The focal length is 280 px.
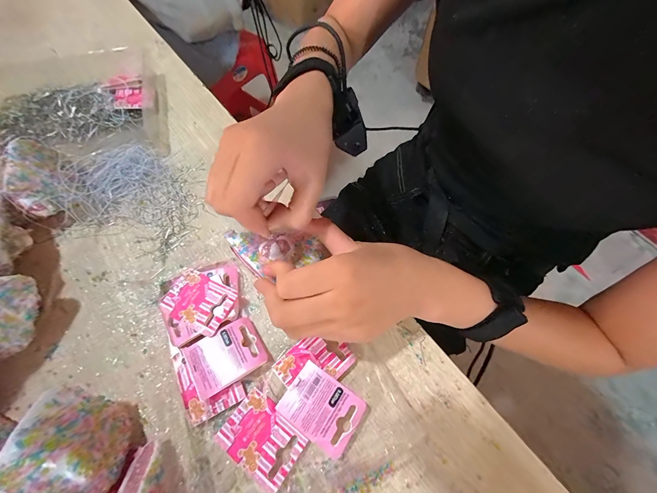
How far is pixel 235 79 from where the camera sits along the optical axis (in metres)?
0.833

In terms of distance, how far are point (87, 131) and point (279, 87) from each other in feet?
0.869

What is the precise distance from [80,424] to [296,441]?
0.144 m

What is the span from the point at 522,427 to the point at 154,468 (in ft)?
3.489

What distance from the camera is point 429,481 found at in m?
0.209

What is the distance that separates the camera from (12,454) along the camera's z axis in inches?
6.07

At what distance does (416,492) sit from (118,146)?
1.469ft

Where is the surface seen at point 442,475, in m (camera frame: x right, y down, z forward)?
(0.086, 0.172, 0.212)

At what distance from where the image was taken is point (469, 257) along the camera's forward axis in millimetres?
328

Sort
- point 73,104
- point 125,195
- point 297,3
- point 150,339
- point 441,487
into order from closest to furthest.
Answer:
1. point 441,487
2. point 150,339
3. point 125,195
4. point 73,104
5. point 297,3

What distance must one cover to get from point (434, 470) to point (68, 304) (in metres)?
0.347

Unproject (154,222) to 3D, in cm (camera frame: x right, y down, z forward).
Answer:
(-18.9, -2.6, 30.6)

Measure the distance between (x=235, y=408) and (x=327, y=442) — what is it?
0.077 meters

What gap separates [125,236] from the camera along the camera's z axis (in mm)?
298

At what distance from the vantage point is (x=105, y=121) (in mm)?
353

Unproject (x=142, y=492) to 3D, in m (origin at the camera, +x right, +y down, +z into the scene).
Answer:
(-0.118, 0.156, 0.179)

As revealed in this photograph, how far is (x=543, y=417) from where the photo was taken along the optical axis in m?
0.872

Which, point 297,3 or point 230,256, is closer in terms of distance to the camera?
point 230,256

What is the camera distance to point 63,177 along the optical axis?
283 mm

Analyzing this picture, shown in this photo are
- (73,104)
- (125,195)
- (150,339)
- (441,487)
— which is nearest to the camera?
(441,487)

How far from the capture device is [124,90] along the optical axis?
14.75 inches

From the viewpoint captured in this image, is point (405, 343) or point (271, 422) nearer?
point (271, 422)

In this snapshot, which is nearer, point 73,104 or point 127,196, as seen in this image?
point 127,196
